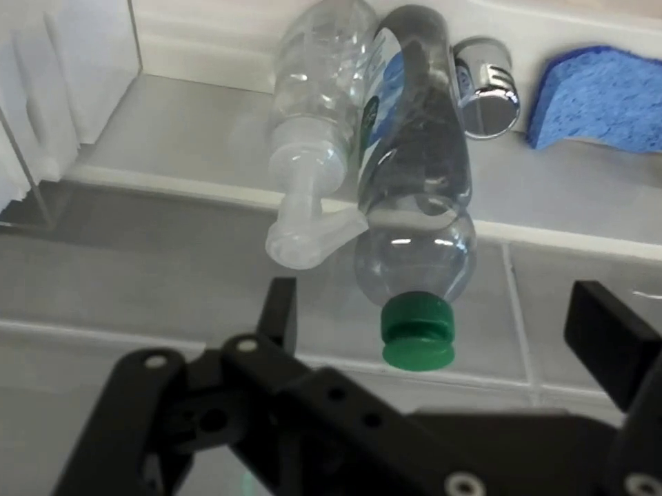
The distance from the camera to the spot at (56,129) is 26.7 cm.
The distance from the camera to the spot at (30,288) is 26.6 cm.
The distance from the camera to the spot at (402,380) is 25.7 cm.
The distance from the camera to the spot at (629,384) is 12.7 cm.
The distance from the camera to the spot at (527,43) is 32.8 cm.
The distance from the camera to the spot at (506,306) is 29.3 cm.
